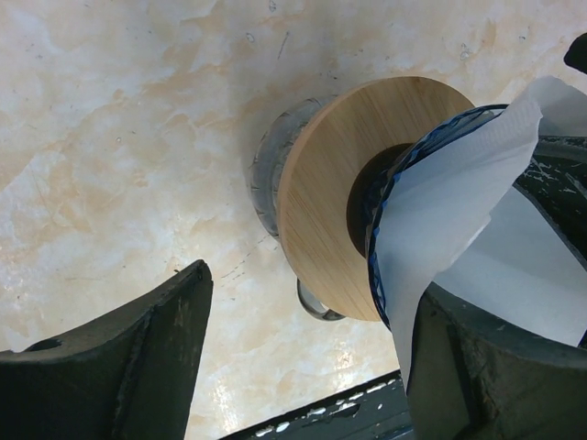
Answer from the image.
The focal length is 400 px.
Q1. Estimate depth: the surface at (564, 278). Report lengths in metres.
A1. 0.147 metres.

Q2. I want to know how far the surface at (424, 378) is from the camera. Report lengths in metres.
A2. 0.105 metres.

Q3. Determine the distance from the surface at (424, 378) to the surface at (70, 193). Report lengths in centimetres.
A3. 22.3 centimetres.

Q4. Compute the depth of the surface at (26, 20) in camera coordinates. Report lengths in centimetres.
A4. 21.0 centimetres.

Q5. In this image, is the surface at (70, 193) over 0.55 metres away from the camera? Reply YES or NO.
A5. NO.

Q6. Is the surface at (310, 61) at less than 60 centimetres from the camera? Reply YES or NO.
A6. YES.

